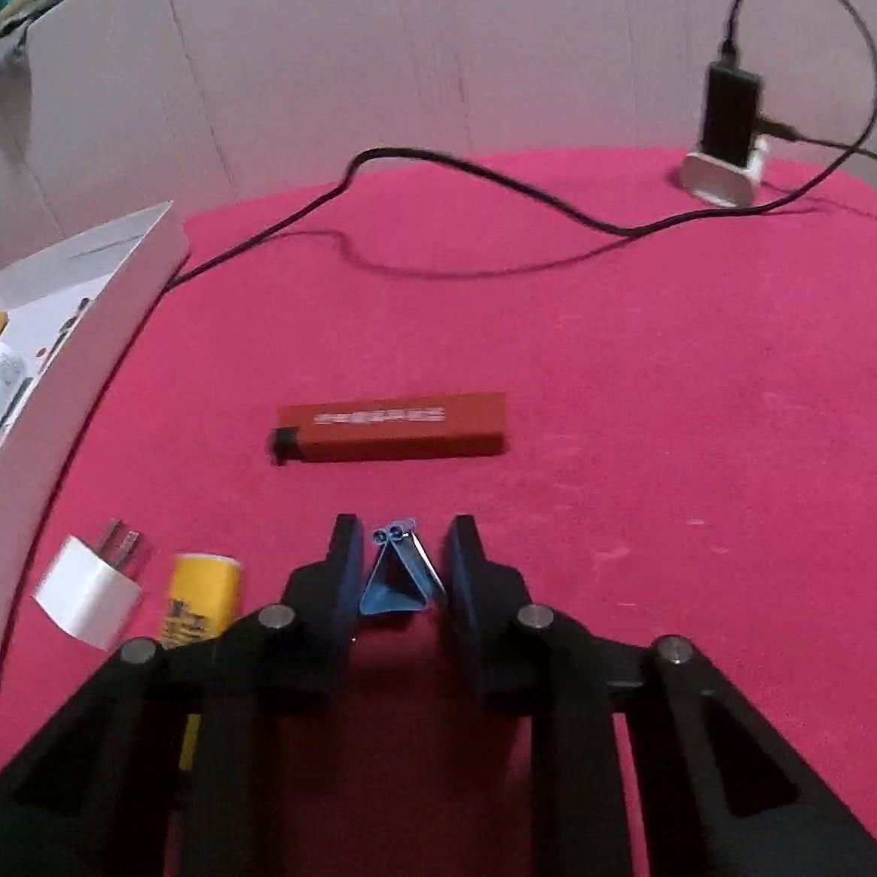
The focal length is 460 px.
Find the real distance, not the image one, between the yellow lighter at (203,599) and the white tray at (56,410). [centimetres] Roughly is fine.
Straight line: 12 cm.
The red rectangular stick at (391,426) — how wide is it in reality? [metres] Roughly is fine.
Just about 0.02 m.
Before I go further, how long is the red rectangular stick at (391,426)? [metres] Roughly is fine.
Around 0.08 m long.
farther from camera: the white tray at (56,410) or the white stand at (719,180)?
That would be the white stand.
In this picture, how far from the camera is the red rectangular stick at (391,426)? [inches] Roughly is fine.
Close to 6 in.
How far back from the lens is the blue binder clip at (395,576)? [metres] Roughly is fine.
Somewhere near 0.12 m.
